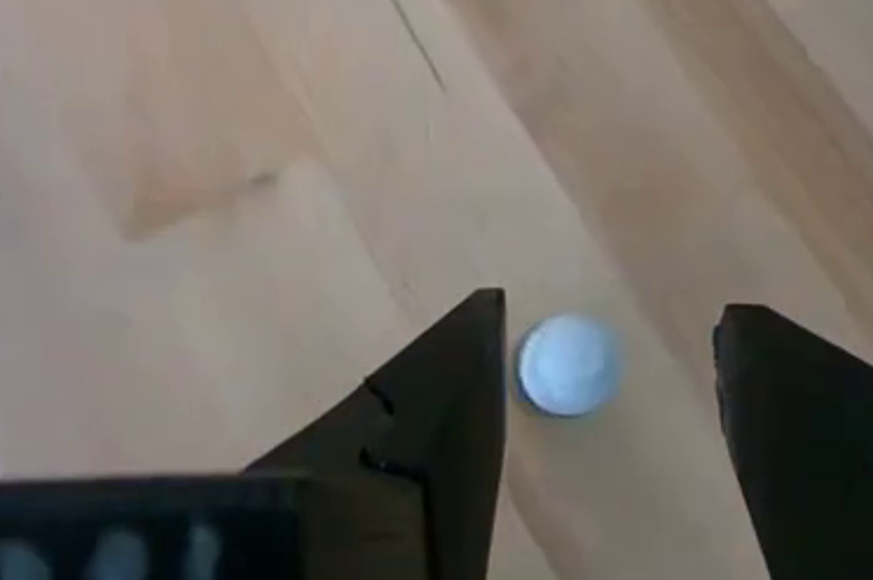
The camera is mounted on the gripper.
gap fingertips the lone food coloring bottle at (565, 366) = 2.3 cm
